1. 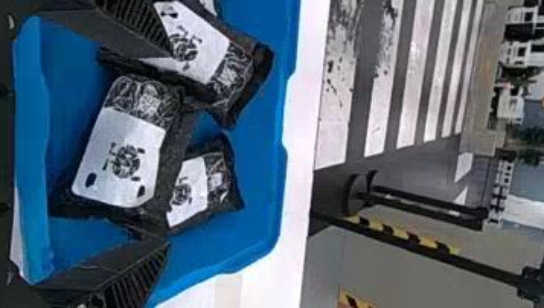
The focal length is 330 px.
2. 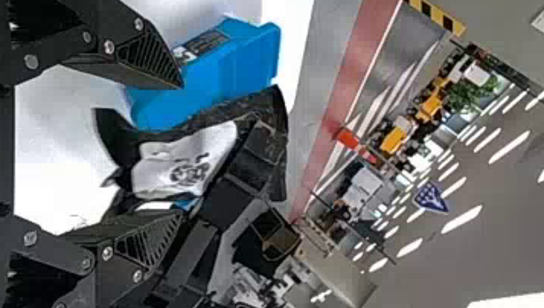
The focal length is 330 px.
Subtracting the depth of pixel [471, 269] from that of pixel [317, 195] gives 351.3 cm.
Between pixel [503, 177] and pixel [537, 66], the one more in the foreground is pixel [537, 66].
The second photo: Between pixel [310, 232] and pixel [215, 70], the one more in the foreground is pixel [215, 70].
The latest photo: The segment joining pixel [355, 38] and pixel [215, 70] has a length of 290.3 cm.
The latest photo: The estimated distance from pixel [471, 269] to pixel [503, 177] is 222.0 cm.
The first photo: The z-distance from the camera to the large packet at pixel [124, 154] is 24.8 cm.
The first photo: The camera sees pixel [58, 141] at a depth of 25.5 cm.
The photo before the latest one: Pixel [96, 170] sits 24.4 cm from the camera.
